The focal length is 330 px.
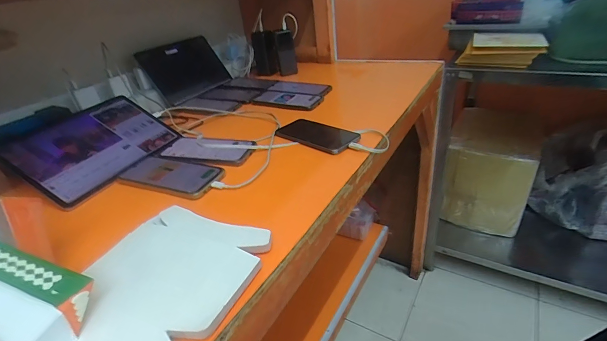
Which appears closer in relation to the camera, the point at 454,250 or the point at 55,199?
the point at 55,199

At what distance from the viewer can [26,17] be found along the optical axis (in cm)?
62.3

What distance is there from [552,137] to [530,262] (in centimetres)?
47.2

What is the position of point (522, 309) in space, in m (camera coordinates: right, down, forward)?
(0.740, 0.469, 1.107)

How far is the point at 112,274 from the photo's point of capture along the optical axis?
0.342 m

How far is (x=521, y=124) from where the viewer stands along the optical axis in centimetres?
127.2

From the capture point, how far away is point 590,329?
99.1cm

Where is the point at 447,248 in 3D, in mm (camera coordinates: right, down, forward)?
(541, 295, 1232)

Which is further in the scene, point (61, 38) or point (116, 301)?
point (61, 38)

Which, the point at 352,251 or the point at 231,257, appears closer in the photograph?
the point at 231,257

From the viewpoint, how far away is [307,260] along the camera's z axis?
41.9 centimetres

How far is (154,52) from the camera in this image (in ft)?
2.767

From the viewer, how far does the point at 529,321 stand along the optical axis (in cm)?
106.4

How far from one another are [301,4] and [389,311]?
1071 millimetres

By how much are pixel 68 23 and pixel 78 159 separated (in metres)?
0.320

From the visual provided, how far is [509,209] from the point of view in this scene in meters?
1.171

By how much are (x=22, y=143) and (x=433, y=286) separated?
127.6 centimetres

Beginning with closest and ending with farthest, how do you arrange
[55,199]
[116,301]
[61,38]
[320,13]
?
1. [116,301]
2. [55,199]
3. [61,38]
4. [320,13]

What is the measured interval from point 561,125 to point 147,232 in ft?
4.712

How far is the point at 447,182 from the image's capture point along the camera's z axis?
4.028 ft

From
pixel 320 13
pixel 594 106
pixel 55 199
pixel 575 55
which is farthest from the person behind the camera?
pixel 594 106

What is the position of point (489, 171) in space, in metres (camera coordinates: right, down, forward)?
(0.647, 0.004, 1.140)

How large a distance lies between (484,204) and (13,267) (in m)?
1.300
